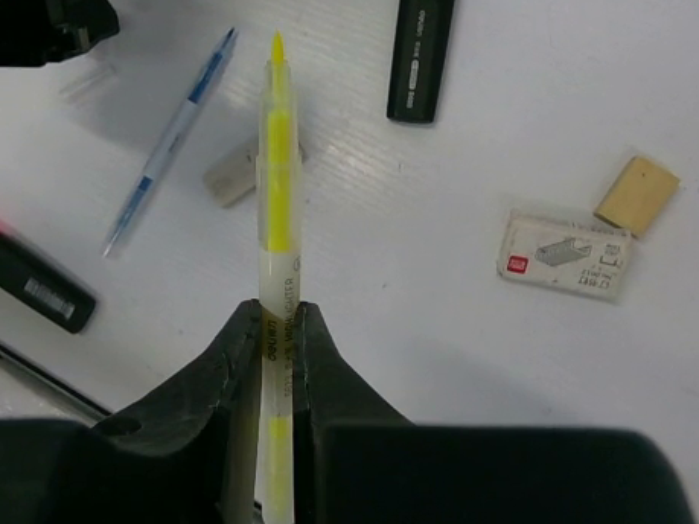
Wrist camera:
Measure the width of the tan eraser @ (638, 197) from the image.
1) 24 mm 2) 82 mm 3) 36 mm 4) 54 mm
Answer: 1) 24 mm
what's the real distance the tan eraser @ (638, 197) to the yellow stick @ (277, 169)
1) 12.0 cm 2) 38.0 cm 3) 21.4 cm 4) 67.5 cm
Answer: 3) 21.4 cm
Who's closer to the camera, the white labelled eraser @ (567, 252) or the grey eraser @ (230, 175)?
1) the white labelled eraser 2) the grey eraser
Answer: 1) the white labelled eraser
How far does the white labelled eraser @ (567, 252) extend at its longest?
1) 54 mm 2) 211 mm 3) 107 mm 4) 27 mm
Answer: 1) 54 mm
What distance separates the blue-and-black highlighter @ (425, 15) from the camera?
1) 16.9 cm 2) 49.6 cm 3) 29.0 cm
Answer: 3) 29.0 cm
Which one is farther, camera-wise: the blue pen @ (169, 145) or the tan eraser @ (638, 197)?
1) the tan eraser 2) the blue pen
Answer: 2) the blue pen
